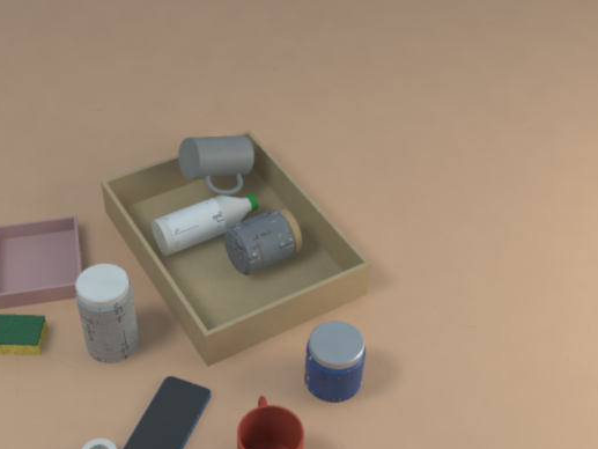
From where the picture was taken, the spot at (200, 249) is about 1.51 meters away.
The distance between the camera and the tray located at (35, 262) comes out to 1.47 meters.
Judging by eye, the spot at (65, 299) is 1.42 meters from the camera.
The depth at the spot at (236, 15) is 2.08 meters.
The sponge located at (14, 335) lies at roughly 1.32 meters from the camera.
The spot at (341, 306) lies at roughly 1.43 meters from the camera.
